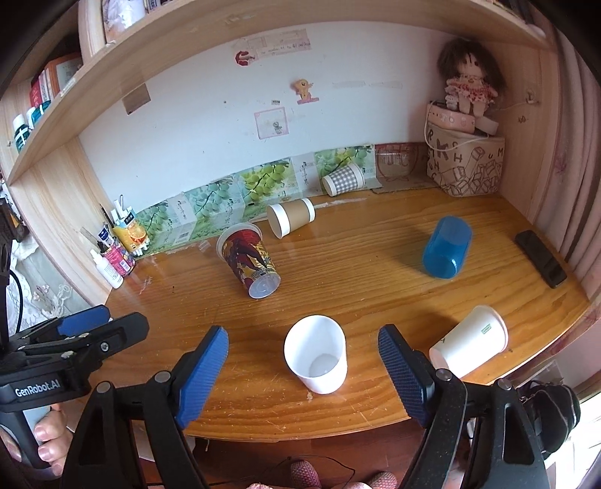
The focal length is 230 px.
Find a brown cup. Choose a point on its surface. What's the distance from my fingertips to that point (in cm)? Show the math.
Where the fingertips would meet: pixel (305, 329), depth ≈ 12.9 cm
Brown cup: pixel (286, 216), depth ≈ 43.4 cm
Forward = object depth - fingertip depth = 43.4 - 12.9 = 30.5 cm
Right of the fingertips ≈ -3.4 cm
Down from the fingertips ≈ -13.0 cm
Distance = √(forward² + right² + down²) = √(30.5² + (-3.4)² + (-13.0)²) = 33.3 cm
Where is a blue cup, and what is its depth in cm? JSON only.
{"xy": [445, 252], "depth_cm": 29.5}
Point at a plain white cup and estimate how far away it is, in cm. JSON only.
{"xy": [316, 342], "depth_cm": 22.7}
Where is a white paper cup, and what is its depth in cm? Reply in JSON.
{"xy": [480, 337], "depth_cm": 19.0}
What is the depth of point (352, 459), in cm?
66.0
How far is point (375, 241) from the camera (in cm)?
41.4
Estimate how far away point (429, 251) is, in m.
0.313
